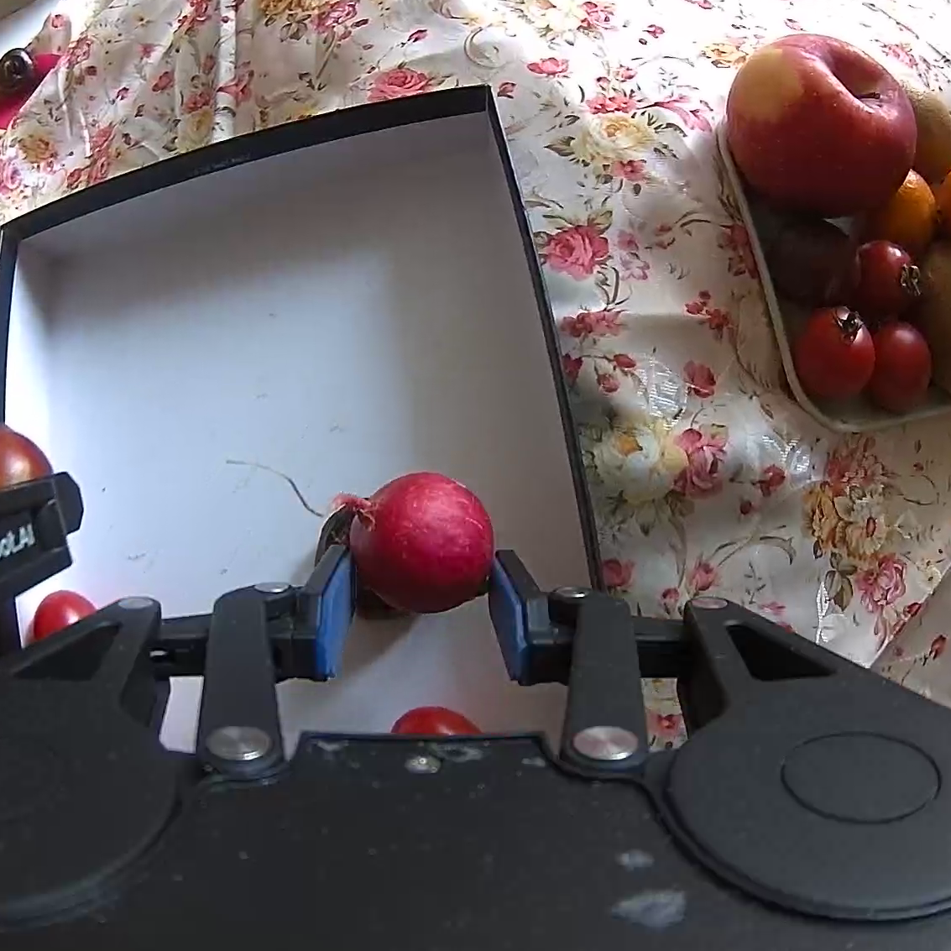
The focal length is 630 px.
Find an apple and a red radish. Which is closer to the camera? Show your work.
Apple: pixel (818, 125), depth ~ 16.1 cm
Red radish: pixel (421, 552), depth ~ 12.9 cm
Comparison: 12.9 < 16.1
Closer to the camera: red radish
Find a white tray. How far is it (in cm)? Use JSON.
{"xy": [854, 419], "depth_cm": 20.0}
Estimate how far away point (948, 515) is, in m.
0.19
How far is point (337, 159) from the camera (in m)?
0.22
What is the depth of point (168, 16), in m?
0.33
